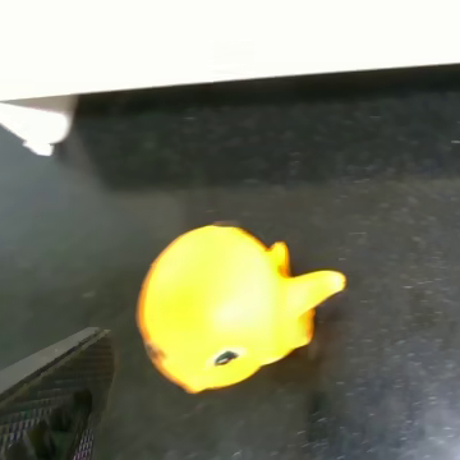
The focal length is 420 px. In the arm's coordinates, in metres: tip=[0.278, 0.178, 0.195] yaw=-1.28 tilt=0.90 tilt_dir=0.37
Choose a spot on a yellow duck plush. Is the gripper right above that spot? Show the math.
Yellow duck plush: at (225, 313)
Going straight down, the gripper lands at: (332, 409)
Gap right in the image ≈ -0.039 m
Gap up in the image ≈ 0.034 m
Image right, in the arm's axes = (cos(yaw), sin(yaw)) = (cos(-1.28), sin(-1.28)) = (0.287, -0.958)
Image up, in the arm's axes = (-sin(yaw), cos(yaw)) = (0.958, 0.287)
Move = gap right × image right + gap up × image up = -0.039 × (0.287, -0.958) + 0.034 × (0.958, 0.287) = (0.021, 0.047) m
Target = tip + move = (0.278, 0.178) + (0.021, 0.047) = (0.299, 0.225) m
Distance to move = √(0.021² + 0.047²) = 0.051 m
Lined up (within 0.02 m)? 0.051 ≥ 0.02, so no
